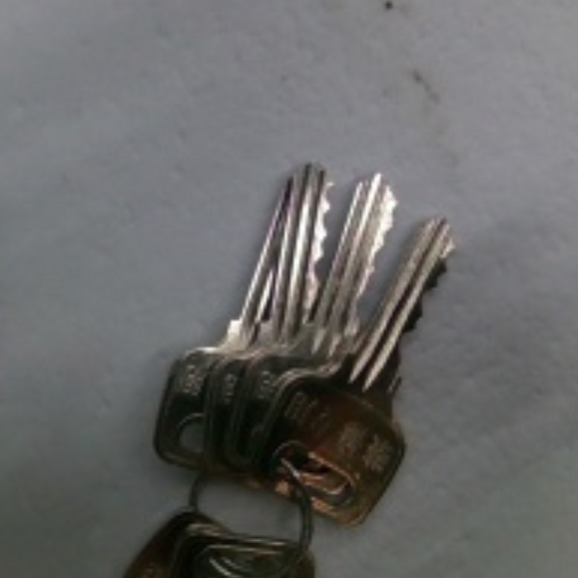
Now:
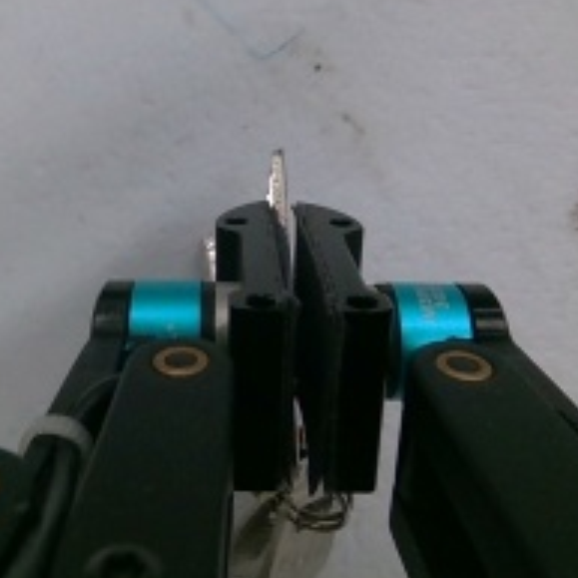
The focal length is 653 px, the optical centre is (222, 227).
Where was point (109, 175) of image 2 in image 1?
[104, 126]
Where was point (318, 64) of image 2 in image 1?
[390, 1]
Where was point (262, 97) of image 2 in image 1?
[310, 39]
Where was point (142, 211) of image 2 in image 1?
[142, 176]
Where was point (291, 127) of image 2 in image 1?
[345, 83]
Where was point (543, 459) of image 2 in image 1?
on the gripper
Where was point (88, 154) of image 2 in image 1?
[80, 96]
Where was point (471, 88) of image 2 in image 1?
out of view
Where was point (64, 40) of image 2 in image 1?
out of view
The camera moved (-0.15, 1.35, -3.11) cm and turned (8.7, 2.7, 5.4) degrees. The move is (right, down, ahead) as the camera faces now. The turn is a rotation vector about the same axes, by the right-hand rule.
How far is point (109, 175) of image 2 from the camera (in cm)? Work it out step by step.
Match in image 1: (104, 126)
Lens distortion: small
Corrected for the turn = (104, 126) rotated by (-8.7, -2.7, -5.4) degrees = (69, 238)
Disparity in y = 238 - 175 = 63 px
Pixels from centre = 238 - 227 = 11 px
Depth = (focal length * move down - pixels from centre * move ahead) / disparity = (653 * 1.35 - 11 * (-3.11)) / 63 = (881.55 - (-34.21)) / 63 = 915.76 / 63 = 14.5 cm
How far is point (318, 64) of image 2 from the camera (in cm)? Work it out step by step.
Match in image 1: (390, 1)
Lens distortion: small
Corrected for the turn = (390, 1) rotated by (-8.7, -2.7, -5.4) degrees = (335, 96)
Disparity in y = 96 - 64 = 32 px
Pixels from centre = 96 - 227 = -131 px
Depth = (focal length * move down - pixels from centre * move ahead) / disparity = (653 * 1.35 - (-131) * (-3.11)) / 32 = (881.55 - 407.41) / 32 = 474.14 / 32 = 14.8 cm
